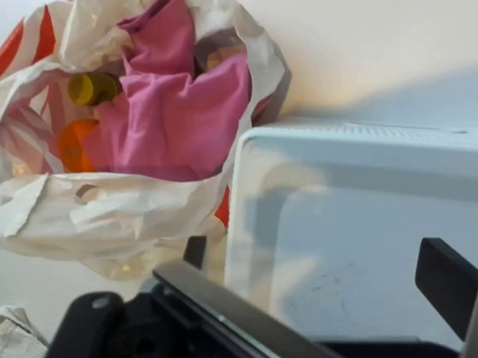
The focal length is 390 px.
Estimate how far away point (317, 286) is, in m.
0.334
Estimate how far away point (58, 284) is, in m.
0.608
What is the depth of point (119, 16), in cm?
40.6
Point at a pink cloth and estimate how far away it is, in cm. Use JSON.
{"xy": [163, 138], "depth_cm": 41.4}
